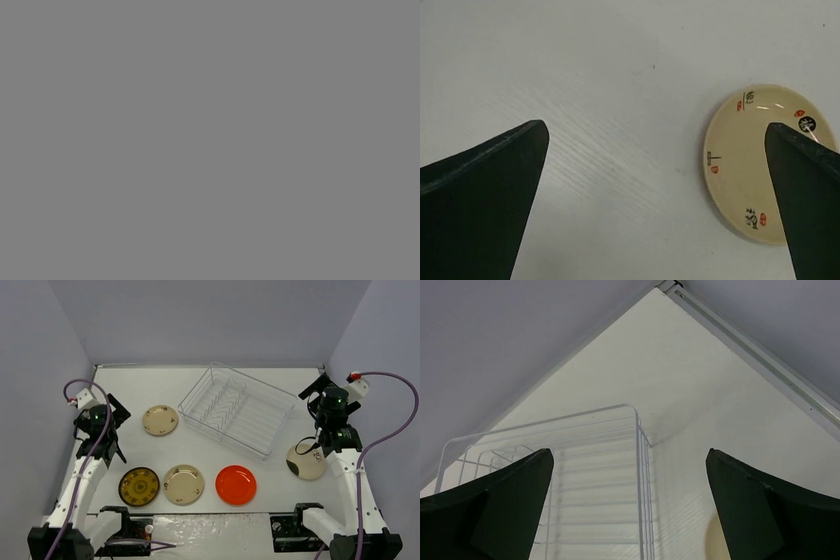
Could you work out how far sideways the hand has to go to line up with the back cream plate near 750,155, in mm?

84 to the right

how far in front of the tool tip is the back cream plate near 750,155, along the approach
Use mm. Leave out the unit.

96

